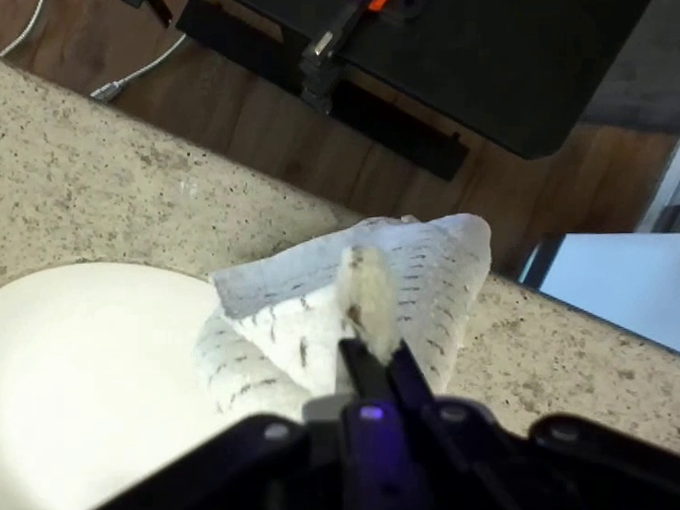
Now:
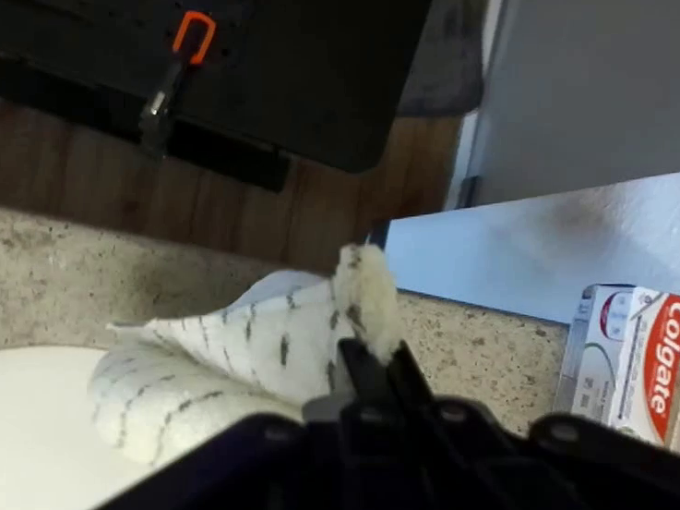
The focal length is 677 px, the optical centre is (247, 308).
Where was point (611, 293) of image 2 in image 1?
out of view
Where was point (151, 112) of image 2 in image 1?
[314, 52]
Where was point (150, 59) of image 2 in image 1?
out of view
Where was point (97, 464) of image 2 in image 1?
[184, 397]
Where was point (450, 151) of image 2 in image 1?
[657, 171]
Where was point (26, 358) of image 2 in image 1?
[139, 276]
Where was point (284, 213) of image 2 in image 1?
[449, 205]
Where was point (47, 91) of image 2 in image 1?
[238, 38]
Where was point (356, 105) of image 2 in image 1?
[545, 82]
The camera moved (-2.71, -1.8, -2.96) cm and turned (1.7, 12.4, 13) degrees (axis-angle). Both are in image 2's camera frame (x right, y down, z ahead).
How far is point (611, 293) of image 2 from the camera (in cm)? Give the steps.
Same point in image 1: out of view, so can't triangulate
Depth ≈ 56.3 cm
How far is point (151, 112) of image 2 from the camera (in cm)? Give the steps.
Same point in image 1: (314, 52)
Lens distortion: small
Corrected for the turn = (314, 52) rotated by (-1.7, -12.4, -13) degrees = (111, 80)
Shift in x = 111 - 151 = -40 px
Pixels from centre = 111 - 247 = -136 px
Depth = (focal length * move right - pixels from centre * move ahead) / shift = (677 * (-2.71) - (-136) * (-2.96)) / (-40) = (-1834.67 - 402.56) / (-40) = -2237.23 / (-40) = 55.9 cm
